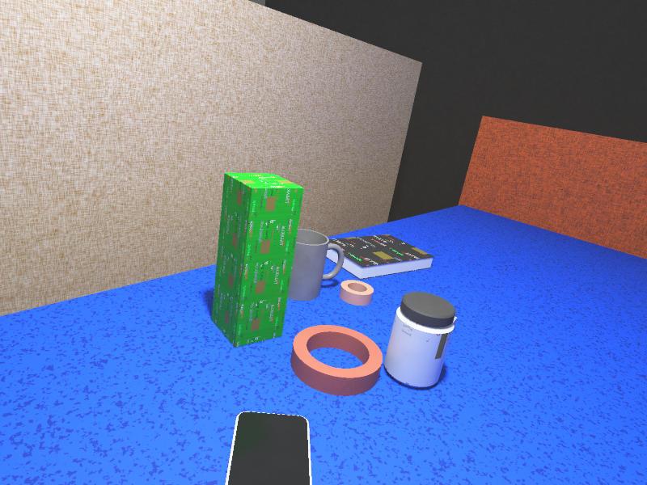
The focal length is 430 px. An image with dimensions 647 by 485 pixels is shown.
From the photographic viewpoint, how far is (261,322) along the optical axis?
1.746ft

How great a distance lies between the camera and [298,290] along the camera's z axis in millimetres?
658

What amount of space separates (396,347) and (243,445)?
0.207m

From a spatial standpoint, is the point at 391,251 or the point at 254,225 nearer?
the point at 254,225

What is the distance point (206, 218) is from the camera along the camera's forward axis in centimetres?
107.5

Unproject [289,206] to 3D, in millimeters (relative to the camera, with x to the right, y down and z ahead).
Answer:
(-39, -41, 494)

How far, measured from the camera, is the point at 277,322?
1.800 feet

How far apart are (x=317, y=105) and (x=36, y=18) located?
72.1 cm

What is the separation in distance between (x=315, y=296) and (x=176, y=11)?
2.066 feet

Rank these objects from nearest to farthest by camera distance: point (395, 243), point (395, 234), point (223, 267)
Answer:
point (223, 267)
point (395, 243)
point (395, 234)

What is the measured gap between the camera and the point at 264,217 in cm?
47.8

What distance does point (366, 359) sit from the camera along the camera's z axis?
52.2 cm

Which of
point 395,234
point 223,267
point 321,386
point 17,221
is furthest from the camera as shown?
point 395,234

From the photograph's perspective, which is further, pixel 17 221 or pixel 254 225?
pixel 17 221

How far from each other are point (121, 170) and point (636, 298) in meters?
1.116

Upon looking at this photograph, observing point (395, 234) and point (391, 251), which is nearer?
point (391, 251)

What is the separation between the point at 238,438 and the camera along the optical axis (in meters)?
0.381

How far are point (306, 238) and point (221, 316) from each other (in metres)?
0.215

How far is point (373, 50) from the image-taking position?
1370 mm

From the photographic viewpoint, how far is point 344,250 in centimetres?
83.4

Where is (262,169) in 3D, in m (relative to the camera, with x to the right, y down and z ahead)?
(-0.166, -0.199, 1.167)

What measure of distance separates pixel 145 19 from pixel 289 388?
732 millimetres

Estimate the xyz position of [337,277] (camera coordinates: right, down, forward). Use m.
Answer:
(0.025, 0.063, 0.773)
